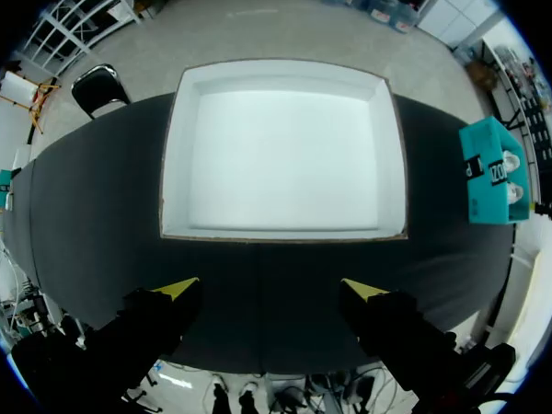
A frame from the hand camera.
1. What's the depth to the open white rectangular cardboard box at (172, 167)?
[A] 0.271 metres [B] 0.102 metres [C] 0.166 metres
[A]
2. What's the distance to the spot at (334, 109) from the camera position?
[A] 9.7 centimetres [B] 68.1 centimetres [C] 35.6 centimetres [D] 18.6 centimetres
[C]
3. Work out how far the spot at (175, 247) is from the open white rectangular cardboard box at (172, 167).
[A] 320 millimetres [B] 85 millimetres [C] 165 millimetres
[C]
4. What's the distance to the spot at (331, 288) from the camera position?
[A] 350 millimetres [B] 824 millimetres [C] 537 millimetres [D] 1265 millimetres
[A]
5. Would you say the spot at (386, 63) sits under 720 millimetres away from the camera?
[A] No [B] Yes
[A]
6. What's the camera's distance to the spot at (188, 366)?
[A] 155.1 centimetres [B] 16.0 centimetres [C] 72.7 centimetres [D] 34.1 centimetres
[D]
